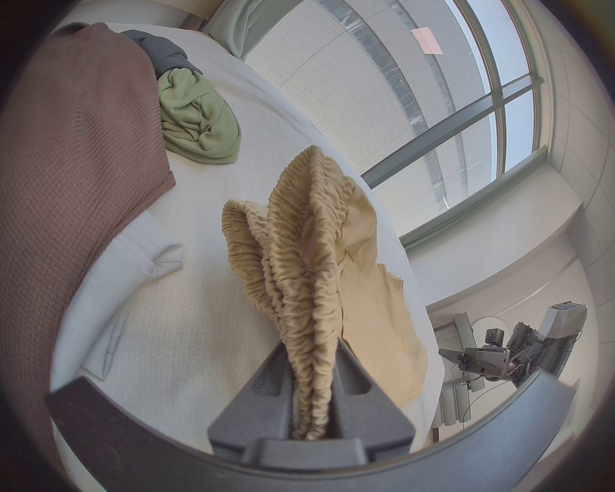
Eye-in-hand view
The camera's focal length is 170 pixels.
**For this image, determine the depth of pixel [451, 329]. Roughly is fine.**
1.65 m

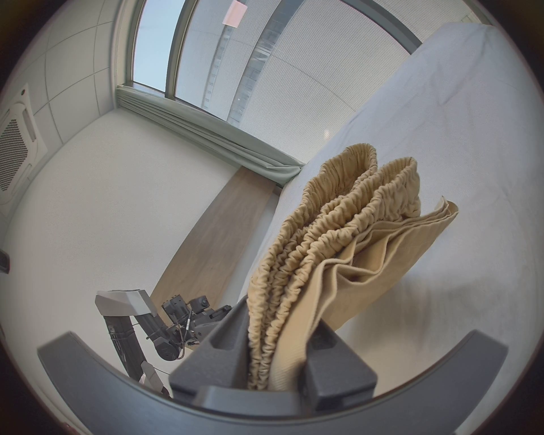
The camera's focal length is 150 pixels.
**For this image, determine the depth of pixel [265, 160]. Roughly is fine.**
1.24 m

